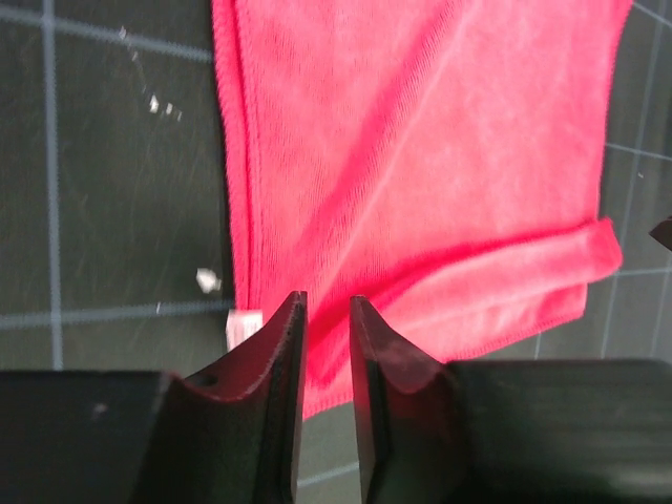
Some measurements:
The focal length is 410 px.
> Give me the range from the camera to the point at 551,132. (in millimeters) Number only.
283
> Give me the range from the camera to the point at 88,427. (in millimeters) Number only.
31
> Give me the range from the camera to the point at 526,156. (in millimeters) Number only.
273
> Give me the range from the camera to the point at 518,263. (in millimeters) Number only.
275
